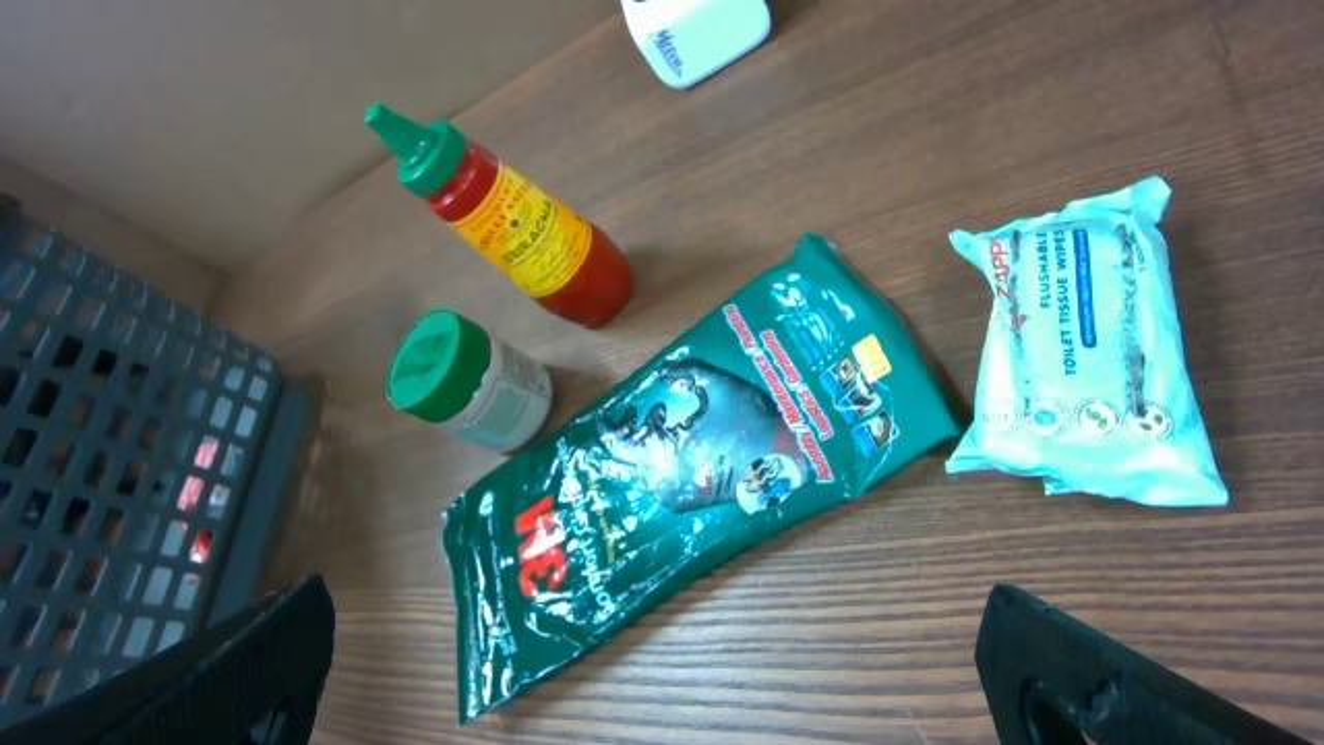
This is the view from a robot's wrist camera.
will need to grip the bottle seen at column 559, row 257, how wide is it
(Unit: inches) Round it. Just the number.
2
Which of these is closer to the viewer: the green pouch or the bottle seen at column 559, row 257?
green pouch
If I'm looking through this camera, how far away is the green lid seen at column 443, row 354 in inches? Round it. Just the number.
15
